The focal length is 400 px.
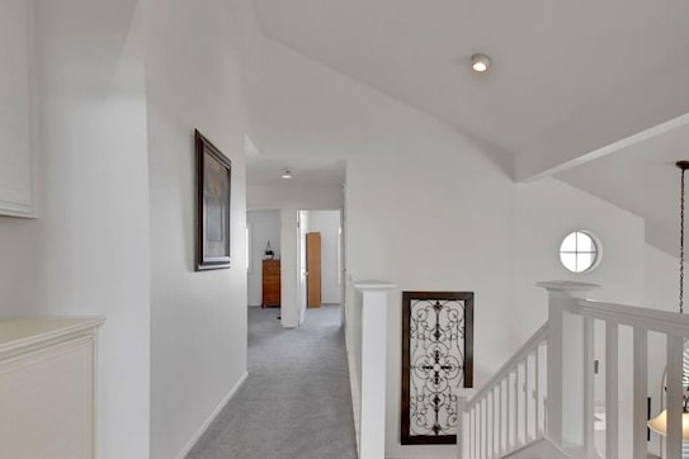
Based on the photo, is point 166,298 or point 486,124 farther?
point 486,124

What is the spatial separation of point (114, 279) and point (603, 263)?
15.8ft

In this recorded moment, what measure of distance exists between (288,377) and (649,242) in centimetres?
437

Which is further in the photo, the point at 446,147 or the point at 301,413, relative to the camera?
the point at 446,147

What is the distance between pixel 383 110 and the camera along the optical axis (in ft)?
15.0

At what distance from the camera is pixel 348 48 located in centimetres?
387

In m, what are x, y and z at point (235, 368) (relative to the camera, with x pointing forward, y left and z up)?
(3.18, 0.89, -1.13)

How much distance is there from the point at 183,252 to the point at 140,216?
1.45 ft

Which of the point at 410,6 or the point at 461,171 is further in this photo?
the point at 461,171

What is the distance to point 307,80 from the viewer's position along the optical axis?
4.48m

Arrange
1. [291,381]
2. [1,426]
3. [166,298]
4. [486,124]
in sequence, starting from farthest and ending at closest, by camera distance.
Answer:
[486,124] → [291,381] → [166,298] → [1,426]

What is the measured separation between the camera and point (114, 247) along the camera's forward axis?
1.76 m

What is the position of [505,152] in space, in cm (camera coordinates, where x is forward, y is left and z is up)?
(460, -184, 87)

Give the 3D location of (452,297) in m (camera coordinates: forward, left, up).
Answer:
(4.54, -1.24, -0.78)

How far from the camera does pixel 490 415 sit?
2.97 metres

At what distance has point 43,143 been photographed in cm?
177

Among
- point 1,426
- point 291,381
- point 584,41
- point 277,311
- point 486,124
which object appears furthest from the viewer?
point 277,311

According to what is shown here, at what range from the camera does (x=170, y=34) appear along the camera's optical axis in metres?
2.05

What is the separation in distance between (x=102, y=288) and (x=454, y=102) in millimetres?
3493

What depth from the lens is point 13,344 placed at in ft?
4.20

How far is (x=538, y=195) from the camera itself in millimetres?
4604

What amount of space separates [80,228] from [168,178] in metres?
0.45

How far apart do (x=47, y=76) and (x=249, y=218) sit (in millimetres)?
6823
